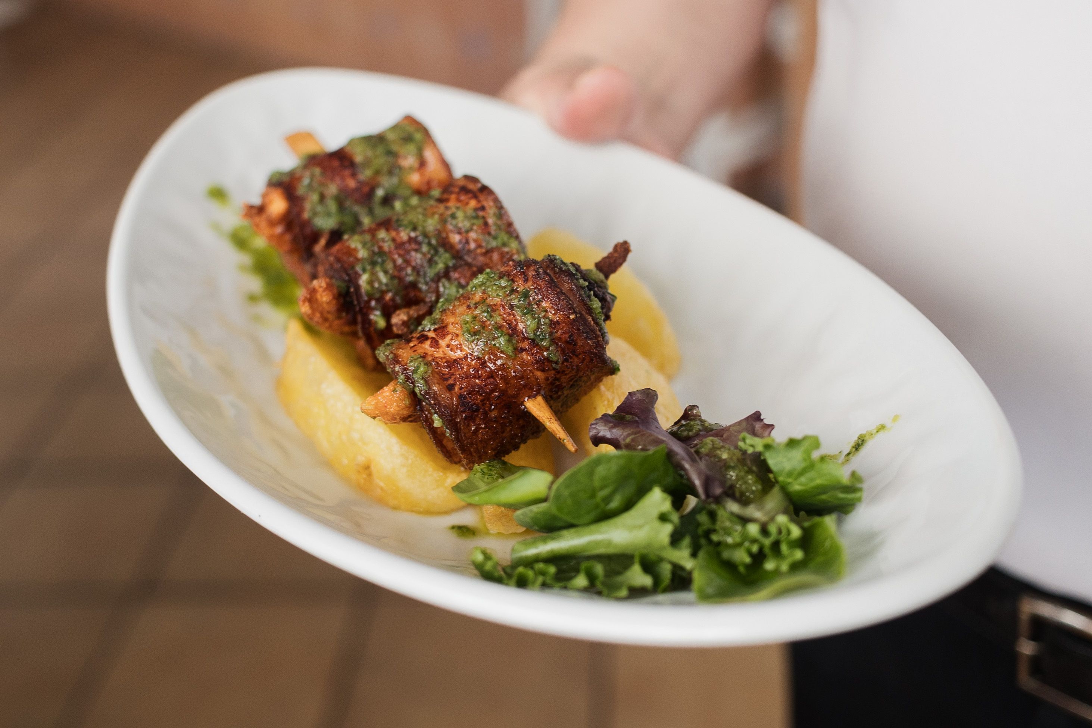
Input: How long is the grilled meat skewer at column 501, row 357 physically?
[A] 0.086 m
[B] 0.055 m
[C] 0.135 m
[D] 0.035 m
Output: A
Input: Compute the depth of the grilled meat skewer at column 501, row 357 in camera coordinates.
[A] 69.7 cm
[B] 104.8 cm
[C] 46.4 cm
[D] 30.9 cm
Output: D
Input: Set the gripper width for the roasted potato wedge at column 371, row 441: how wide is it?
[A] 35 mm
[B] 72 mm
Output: A
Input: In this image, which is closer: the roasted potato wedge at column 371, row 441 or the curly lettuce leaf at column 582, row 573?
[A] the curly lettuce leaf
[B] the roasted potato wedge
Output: A
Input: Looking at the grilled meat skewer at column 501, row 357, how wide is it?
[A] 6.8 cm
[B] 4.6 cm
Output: B
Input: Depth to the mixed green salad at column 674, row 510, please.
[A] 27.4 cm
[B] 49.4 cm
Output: A
